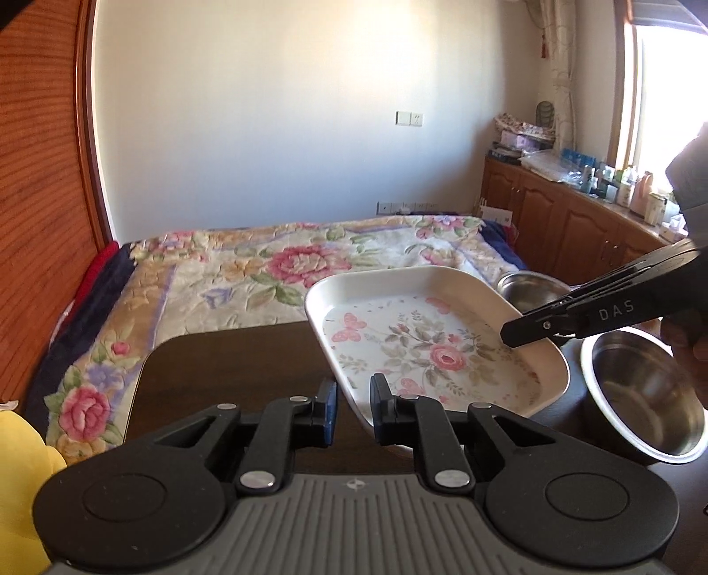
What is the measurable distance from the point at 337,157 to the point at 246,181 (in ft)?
1.80

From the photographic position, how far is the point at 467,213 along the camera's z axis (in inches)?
85.25

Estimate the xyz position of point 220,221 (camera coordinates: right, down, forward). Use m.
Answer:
(-0.835, -0.517, 1.827)

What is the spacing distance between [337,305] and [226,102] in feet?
5.95

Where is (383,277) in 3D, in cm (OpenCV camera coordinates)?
(1.7, -2.0, 22.6)

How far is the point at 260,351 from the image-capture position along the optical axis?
12.29 inches

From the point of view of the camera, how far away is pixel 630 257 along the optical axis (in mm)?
1027

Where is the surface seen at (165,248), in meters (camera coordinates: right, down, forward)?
(-0.682, -0.205, 1.008)

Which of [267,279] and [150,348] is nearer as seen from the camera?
[150,348]

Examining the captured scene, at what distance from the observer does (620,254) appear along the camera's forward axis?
1.08 m

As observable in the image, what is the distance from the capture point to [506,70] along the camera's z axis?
160.0cm

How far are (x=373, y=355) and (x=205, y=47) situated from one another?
6.456 feet

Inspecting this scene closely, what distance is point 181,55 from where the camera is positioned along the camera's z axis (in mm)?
1206

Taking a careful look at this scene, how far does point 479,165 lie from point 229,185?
1.61 metres

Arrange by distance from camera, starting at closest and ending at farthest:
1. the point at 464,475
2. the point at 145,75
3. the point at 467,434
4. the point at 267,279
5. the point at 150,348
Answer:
the point at 464,475 → the point at 467,434 → the point at 150,348 → the point at 267,279 → the point at 145,75

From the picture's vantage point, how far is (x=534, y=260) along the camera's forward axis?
5.506ft

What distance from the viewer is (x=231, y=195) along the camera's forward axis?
1760mm

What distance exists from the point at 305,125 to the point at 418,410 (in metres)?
1.90

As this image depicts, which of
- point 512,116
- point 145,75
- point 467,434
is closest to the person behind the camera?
point 467,434

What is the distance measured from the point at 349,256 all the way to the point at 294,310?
33.1 cm

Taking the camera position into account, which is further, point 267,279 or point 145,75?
point 145,75

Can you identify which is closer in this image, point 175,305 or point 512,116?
point 175,305

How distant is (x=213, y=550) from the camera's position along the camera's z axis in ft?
0.13
